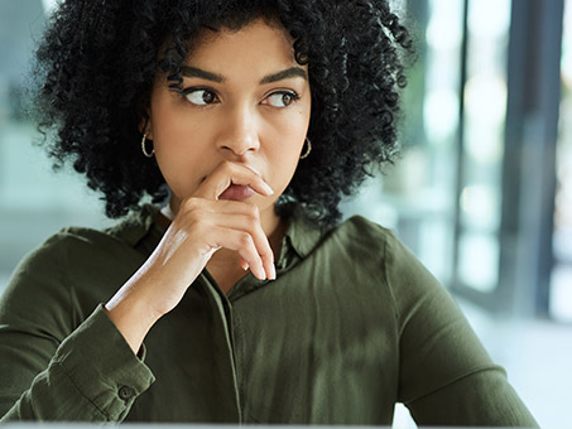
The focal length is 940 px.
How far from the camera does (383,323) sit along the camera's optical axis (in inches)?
50.0

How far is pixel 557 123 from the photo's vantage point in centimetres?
335

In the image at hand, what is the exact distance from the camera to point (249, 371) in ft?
4.05

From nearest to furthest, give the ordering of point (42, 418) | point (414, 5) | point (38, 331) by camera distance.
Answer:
1. point (42, 418)
2. point (38, 331)
3. point (414, 5)

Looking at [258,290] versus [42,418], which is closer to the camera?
[42,418]

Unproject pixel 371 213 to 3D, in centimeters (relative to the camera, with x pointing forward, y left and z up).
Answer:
(325, -29, 0)

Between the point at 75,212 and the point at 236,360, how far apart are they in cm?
210

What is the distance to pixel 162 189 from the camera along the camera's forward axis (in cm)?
147

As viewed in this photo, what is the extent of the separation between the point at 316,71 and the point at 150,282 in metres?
0.36

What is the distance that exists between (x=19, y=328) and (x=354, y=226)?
0.49 meters

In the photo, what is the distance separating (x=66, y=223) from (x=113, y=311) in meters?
2.26

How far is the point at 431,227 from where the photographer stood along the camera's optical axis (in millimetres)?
3357

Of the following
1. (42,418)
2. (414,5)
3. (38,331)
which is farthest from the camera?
(414,5)

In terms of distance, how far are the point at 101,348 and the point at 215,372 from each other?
9.6 inches

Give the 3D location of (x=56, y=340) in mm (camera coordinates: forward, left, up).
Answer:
(1213, 297, -163)

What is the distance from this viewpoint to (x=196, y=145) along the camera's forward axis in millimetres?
1164

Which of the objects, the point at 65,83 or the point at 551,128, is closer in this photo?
the point at 65,83

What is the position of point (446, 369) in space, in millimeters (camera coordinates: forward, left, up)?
(1235, -206, -199)

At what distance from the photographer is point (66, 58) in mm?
1319

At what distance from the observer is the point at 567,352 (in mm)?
3538

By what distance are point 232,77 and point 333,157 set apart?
0.27 meters

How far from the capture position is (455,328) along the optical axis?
128cm

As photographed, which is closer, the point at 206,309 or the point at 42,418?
the point at 42,418
